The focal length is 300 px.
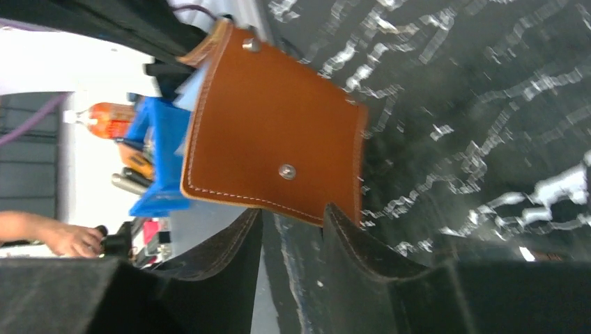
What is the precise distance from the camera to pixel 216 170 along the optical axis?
134 millimetres

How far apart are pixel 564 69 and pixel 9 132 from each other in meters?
2.555

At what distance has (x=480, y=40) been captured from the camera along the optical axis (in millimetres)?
220

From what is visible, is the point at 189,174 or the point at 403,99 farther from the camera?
the point at 403,99

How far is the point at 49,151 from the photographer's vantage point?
1.935m

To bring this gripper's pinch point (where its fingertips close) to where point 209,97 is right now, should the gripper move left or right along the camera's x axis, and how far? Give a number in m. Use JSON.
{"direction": "left", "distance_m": 0.037}

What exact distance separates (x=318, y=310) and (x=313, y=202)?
22.8 centimetres

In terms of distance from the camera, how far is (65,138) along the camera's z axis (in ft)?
6.657

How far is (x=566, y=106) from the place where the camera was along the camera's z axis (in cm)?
18.2

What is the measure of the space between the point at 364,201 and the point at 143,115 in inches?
16.65

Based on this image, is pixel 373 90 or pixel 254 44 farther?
pixel 373 90

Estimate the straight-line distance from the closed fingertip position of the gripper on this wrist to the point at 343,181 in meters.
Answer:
0.044

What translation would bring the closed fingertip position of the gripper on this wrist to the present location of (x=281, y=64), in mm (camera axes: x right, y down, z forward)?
(-6, -76, 13)

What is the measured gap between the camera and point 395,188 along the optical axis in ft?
0.885

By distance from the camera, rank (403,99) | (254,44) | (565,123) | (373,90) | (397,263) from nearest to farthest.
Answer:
(397,263) → (254,44) → (565,123) → (403,99) → (373,90)

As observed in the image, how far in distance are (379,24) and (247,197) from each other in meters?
0.236

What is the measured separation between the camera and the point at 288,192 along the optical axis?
0.155 meters

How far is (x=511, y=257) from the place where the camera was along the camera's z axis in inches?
7.93

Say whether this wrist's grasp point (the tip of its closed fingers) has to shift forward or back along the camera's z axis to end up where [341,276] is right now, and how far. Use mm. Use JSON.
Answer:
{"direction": "back", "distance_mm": 40}

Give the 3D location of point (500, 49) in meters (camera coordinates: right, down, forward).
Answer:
(0.144, -0.085, 0.209)

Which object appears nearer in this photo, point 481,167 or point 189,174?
point 189,174

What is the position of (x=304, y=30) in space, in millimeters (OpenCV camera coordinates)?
(10, -173, 373)

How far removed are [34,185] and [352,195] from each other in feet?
7.506

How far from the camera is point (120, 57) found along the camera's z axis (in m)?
0.325

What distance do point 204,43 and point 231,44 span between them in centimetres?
4.2

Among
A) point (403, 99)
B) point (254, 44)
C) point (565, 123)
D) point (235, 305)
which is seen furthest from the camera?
point (403, 99)

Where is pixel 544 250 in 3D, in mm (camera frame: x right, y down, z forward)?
(156, 51, 188)
